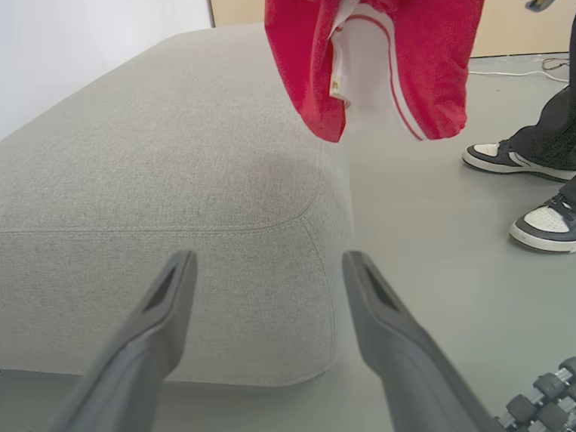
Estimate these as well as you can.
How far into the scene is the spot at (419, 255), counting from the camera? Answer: about 30.2 inches
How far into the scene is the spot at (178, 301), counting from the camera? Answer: about 3.2 inches
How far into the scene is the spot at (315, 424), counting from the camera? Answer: about 20.3 inches
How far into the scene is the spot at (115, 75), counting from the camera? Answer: about 27.8 inches
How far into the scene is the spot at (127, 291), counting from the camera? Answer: about 14.5 inches
